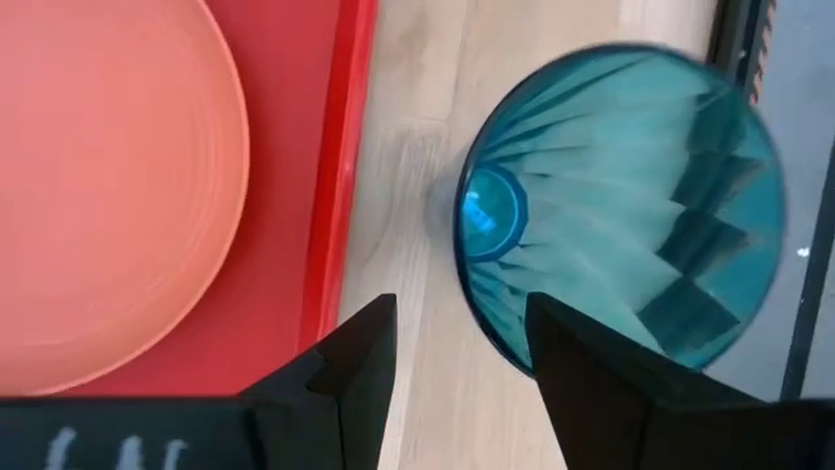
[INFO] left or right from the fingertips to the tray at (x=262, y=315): Left
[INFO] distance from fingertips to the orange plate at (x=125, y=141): 21.2 centimeters
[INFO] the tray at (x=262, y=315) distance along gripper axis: 11.4 centimeters
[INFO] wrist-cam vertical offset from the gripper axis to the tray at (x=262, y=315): Down by 7.1 centimeters
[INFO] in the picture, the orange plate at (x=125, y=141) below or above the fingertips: Above
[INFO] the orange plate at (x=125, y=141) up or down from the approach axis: Up
